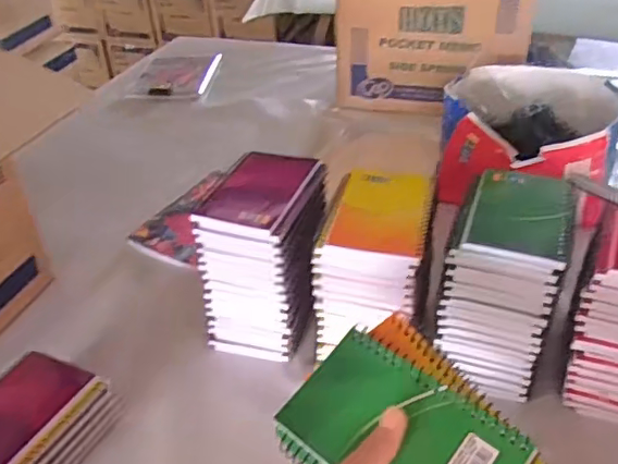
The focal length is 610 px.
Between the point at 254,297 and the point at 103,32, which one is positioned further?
the point at 103,32

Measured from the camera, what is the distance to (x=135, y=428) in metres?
0.54

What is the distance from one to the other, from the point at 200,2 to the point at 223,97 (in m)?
1.07

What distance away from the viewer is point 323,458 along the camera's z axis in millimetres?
358

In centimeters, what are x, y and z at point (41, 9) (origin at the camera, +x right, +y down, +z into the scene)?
(-50.4, -42.0, 114.3)

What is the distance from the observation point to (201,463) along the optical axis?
509 millimetres

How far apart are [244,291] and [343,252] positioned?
4.91 inches

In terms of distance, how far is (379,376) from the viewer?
0.38m

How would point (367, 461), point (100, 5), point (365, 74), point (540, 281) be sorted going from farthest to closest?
point (100, 5) → point (365, 74) → point (540, 281) → point (367, 461)

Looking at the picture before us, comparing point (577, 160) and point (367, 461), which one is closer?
point (367, 461)

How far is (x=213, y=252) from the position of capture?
57.0cm

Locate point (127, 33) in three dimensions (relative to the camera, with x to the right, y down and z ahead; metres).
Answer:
(-0.660, -0.723, 2.204)

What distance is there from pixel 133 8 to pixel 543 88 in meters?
1.67

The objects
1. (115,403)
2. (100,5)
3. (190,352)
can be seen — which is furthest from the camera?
(100,5)

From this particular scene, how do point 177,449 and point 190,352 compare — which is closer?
point 177,449

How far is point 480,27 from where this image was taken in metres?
0.90

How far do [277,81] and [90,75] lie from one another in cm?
131.5

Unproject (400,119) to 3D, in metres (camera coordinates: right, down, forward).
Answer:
(0.147, -0.180, 0.969)

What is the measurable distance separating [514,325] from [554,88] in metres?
0.45

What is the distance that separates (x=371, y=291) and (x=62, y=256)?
395 mm

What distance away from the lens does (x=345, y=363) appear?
0.39 metres

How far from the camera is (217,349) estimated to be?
62.0 centimetres

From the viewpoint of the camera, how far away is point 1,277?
0.63m
